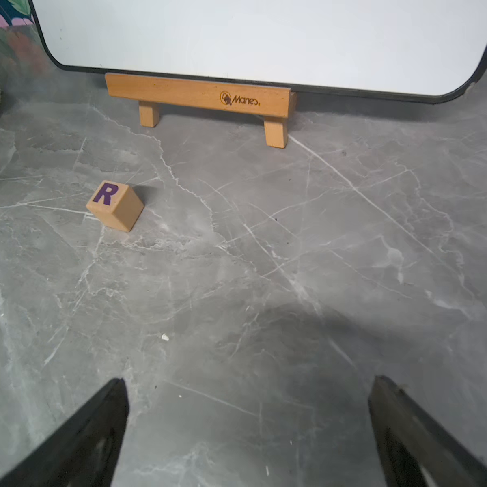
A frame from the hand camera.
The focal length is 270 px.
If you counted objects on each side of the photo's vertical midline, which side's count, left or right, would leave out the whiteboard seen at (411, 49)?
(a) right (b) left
(b)
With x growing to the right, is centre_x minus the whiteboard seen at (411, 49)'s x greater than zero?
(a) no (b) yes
(a)
